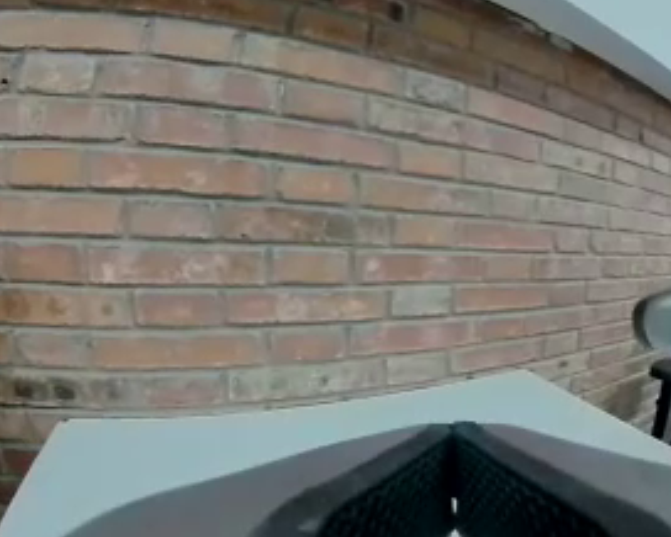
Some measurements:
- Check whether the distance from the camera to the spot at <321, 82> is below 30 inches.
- yes
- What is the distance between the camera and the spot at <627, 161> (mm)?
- 673 millimeters
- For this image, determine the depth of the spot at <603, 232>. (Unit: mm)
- 682 millimeters
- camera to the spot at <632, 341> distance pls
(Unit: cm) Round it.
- 78 centimeters
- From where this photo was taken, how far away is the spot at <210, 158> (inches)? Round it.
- 19 inches
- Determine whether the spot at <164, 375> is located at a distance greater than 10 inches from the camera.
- yes
